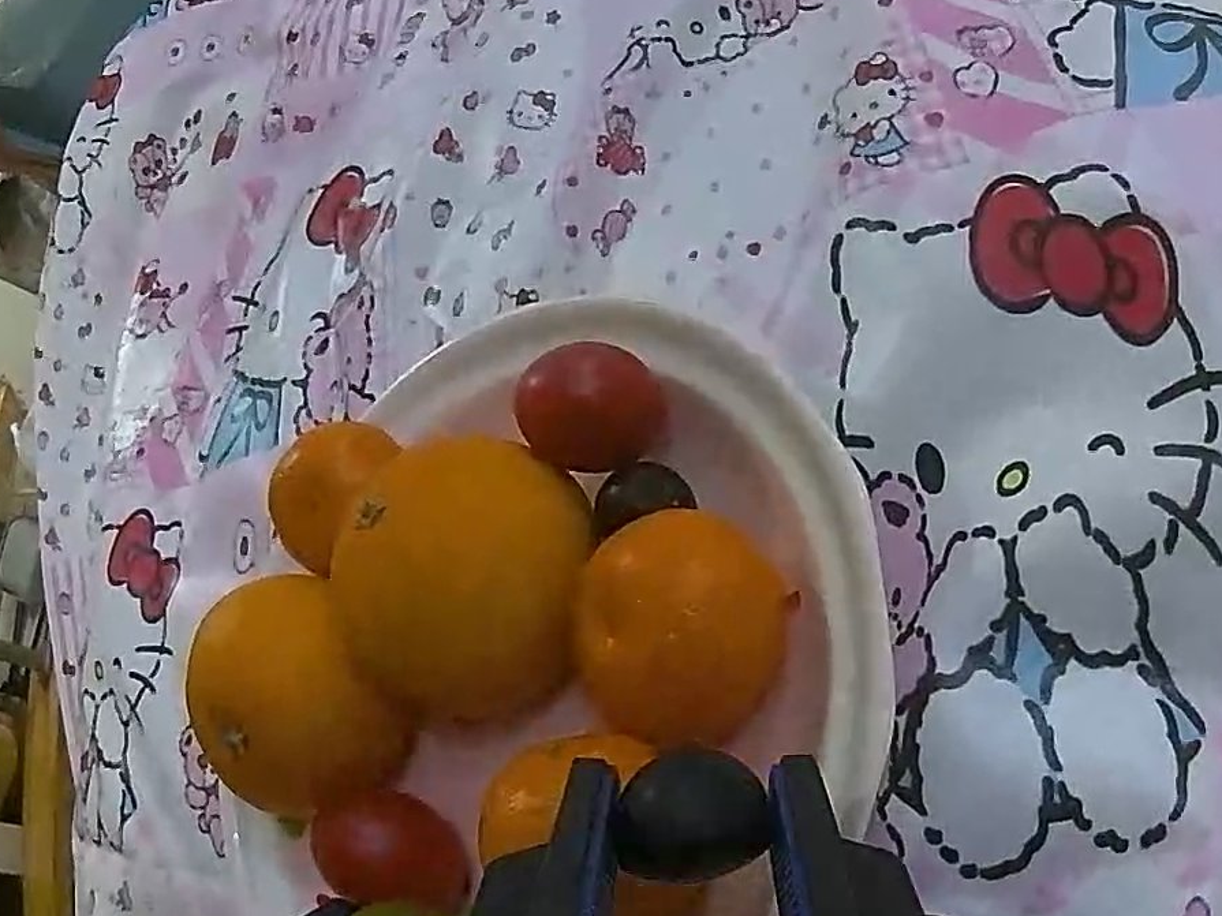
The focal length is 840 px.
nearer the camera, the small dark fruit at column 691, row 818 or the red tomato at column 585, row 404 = the small dark fruit
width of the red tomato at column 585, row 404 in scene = 3 centimetres
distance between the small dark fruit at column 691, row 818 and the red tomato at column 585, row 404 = 10 centimetres
